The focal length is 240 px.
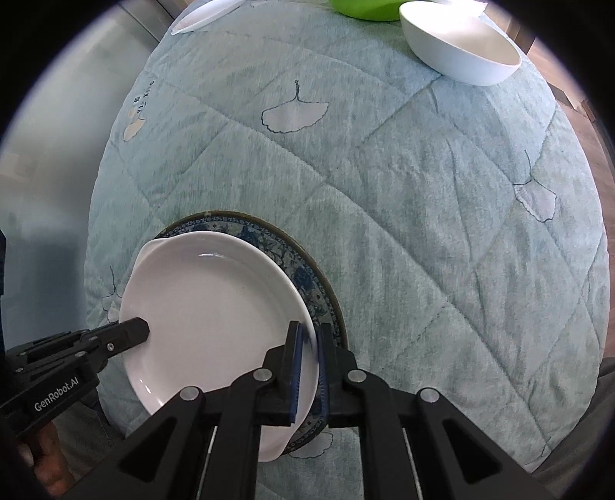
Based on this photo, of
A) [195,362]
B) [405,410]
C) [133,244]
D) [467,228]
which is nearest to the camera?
[405,410]

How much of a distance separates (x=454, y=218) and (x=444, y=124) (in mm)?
73

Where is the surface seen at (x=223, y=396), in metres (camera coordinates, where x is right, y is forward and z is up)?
(-0.030, 0.069, -0.045)

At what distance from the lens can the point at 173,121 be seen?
17.7 cm

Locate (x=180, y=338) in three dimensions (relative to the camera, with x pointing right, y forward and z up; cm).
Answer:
(-9.0, 14.2, -5.1)

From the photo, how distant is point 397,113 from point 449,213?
80 mm

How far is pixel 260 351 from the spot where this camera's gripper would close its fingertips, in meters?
0.035

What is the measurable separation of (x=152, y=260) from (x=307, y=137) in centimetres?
13.5

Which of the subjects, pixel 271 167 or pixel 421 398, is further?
pixel 271 167

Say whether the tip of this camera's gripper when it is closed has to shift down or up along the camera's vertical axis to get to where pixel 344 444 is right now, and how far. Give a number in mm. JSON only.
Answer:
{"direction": "down", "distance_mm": 84}

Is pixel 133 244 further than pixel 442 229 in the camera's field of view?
Yes

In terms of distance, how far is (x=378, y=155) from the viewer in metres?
0.135

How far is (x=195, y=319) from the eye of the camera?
142 mm

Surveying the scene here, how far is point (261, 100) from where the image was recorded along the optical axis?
15.7cm

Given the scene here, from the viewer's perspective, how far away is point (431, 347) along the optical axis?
0.121 meters

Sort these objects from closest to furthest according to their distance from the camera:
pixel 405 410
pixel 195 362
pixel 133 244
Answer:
1. pixel 405 410
2. pixel 195 362
3. pixel 133 244

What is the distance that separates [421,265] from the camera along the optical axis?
12.5 centimetres

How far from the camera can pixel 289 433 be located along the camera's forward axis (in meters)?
0.111

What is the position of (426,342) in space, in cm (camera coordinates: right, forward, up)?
(6.9, 12.2, -4.5)

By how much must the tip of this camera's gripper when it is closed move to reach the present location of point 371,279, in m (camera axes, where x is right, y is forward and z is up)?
(0.034, 0.002, 0.029)

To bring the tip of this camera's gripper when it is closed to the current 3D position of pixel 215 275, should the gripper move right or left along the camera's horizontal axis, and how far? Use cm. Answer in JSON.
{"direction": "left", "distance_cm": 5.9}

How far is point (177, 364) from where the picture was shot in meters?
0.140

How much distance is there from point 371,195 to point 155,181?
0.611ft

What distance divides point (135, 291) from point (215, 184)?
0.098 m

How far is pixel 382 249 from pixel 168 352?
16.1 cm

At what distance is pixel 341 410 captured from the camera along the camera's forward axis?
0.064 metres
